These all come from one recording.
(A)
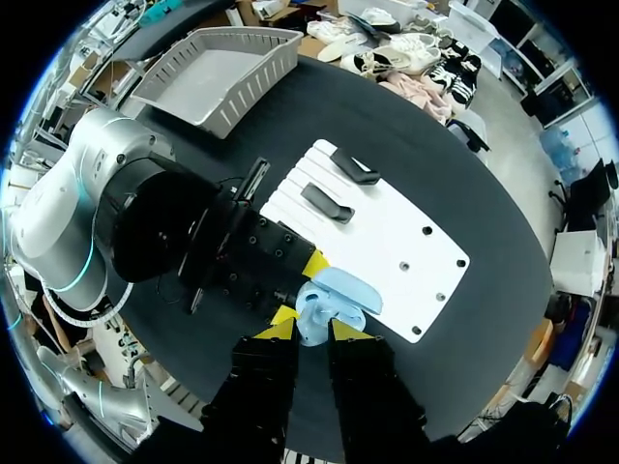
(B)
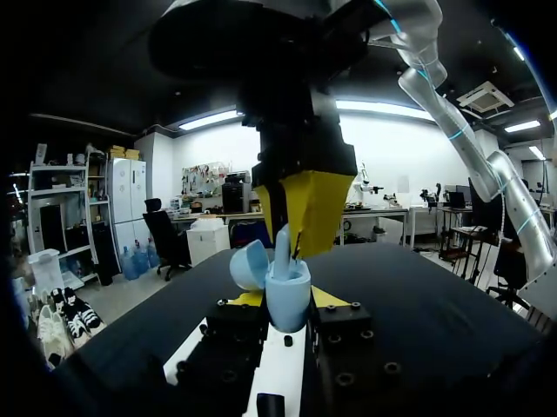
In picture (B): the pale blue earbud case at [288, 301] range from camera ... 79 millimeters
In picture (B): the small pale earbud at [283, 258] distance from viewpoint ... 87 millimeters
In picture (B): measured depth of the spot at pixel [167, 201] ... 3156 millimeters
